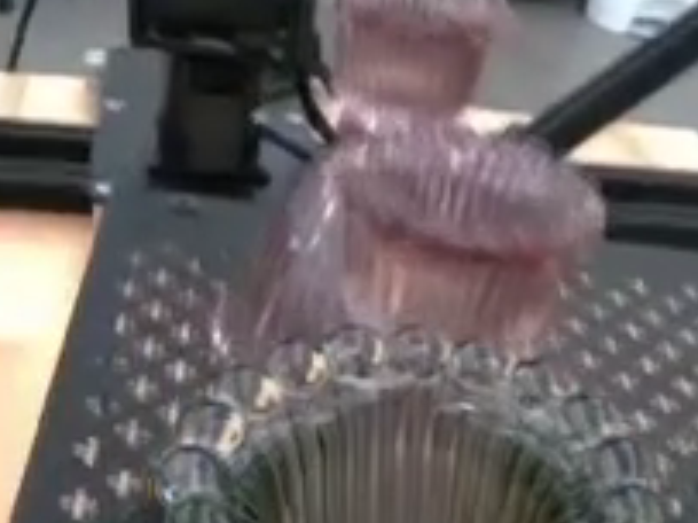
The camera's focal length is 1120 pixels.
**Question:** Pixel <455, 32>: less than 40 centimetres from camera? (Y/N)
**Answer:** Y

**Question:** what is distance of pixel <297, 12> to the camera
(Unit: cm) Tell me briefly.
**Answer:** Estimated at 53.2 centimetres.

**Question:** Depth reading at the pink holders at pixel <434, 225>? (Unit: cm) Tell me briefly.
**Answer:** 15.5 centimetres.

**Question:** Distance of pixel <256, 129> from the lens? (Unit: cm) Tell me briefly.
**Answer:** Looks like 57.7 centimetres.

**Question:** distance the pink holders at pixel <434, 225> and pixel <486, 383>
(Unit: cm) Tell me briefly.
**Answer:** That's roughly 5.6 centimetres.

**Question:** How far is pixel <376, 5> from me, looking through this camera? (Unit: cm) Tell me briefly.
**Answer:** Pixel <376, 5> sits about 23.9 centimetres away.

